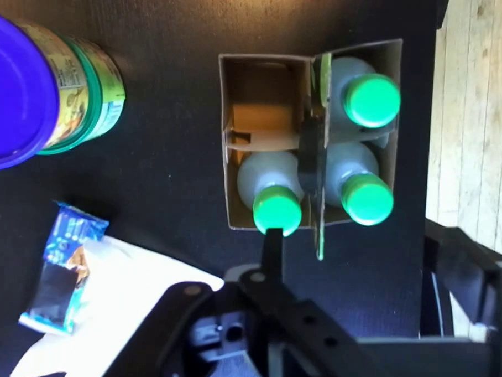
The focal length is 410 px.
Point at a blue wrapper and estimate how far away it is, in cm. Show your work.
Location: (63, 266)
Opposite edges: (42, 264), (87, 279)
Apparent size = sqrt((87 - 42)^2 + (279 - 264)^2) = 47 px
Real size ≈ 4.1 cm
Distance = focal length * real size / apparent size = 410 * 4.1 / 47 = 35.8 cm
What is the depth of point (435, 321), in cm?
46.9
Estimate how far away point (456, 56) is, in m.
1.115
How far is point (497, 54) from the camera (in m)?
1.122
